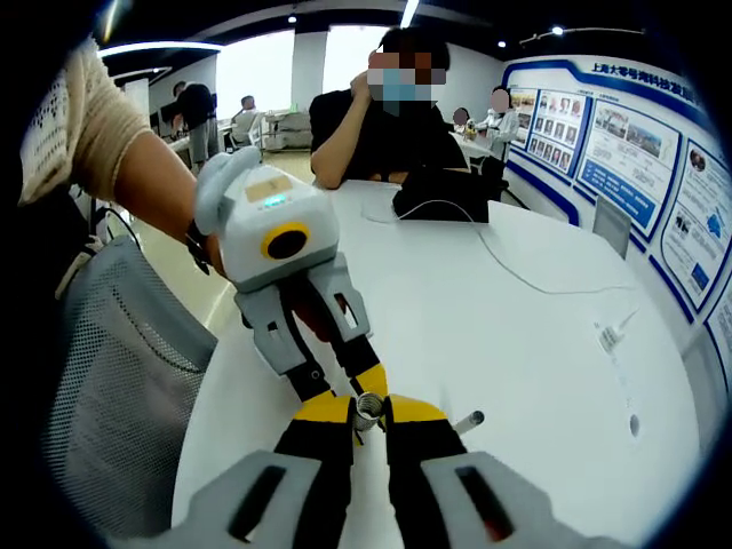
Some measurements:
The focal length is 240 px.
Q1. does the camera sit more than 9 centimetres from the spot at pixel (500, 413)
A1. yes

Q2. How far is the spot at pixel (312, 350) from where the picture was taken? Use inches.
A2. approximately 9.7 inches

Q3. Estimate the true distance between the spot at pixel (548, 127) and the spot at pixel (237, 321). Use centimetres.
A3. approximately 367.1 centimetres

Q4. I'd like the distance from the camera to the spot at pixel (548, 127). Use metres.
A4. approximately 1.997 metres

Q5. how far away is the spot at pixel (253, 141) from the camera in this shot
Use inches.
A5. approximately 119.9 inches

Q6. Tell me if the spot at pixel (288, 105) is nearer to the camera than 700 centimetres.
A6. yes

